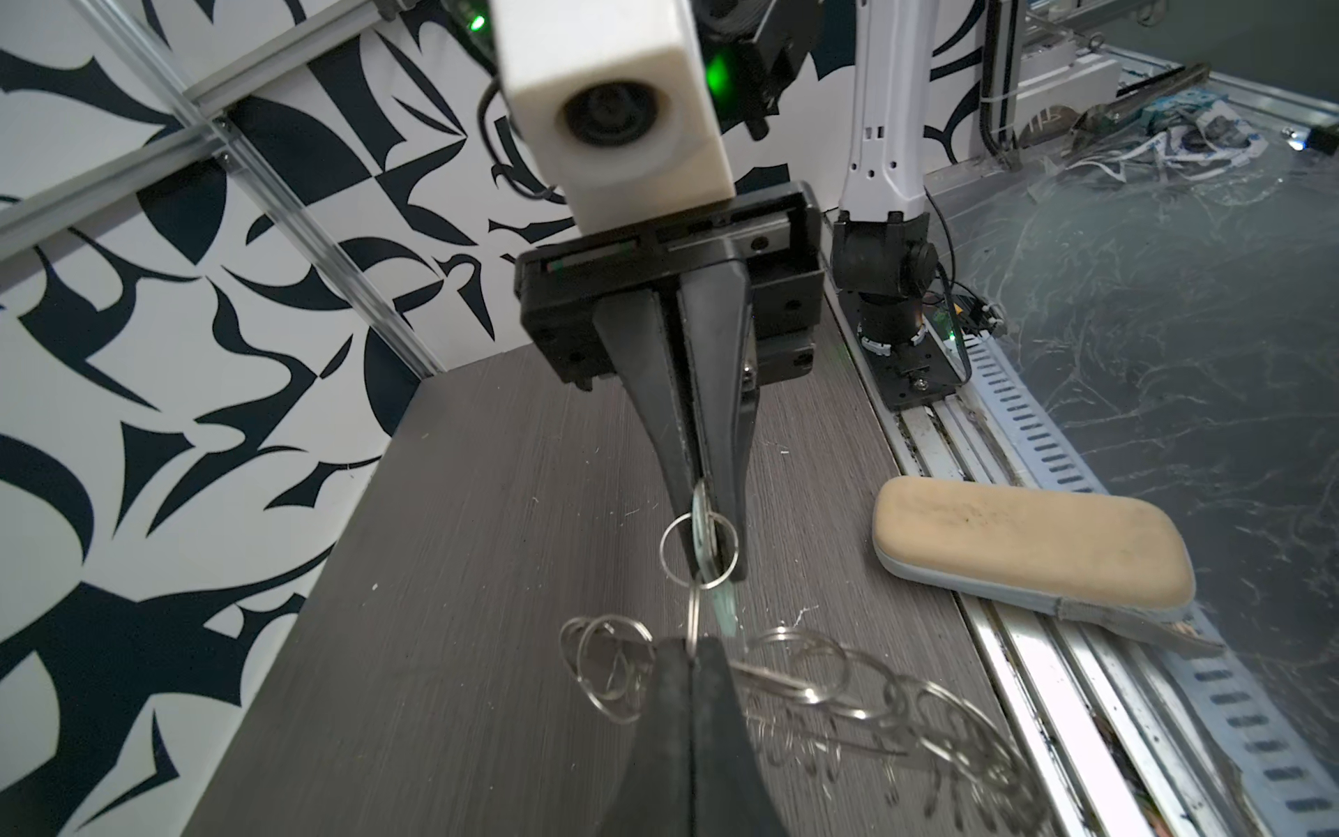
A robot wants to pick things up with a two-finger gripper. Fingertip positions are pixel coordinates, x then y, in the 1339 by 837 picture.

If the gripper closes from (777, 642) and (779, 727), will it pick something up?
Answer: Yes

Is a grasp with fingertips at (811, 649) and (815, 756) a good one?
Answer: No

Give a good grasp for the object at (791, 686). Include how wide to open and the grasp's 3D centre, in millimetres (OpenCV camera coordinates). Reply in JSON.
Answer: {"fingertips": [[746, 711], [877, 704]], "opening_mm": 90, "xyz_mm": [85, 199, 323]}

